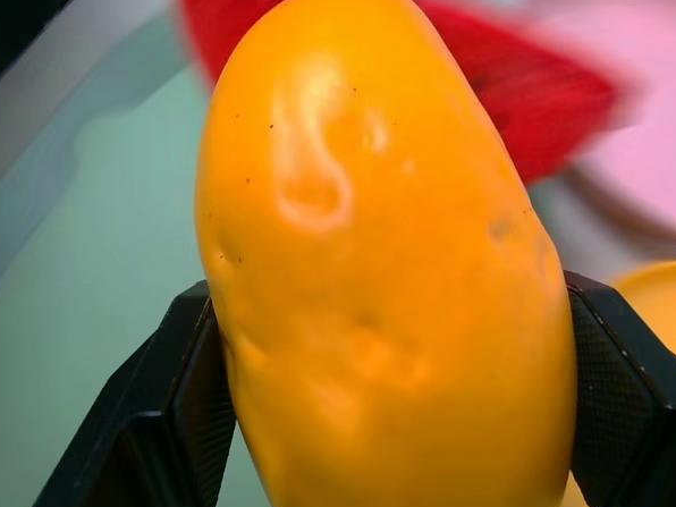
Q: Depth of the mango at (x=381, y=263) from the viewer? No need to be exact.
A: 0.06 meters
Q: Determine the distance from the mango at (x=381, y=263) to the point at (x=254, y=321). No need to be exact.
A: 0.02 meters
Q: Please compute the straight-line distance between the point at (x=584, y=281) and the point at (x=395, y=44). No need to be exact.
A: 0.05 meters
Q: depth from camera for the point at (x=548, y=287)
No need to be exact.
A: 0.06 meters
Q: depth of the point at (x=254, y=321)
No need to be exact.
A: 0.06 meters
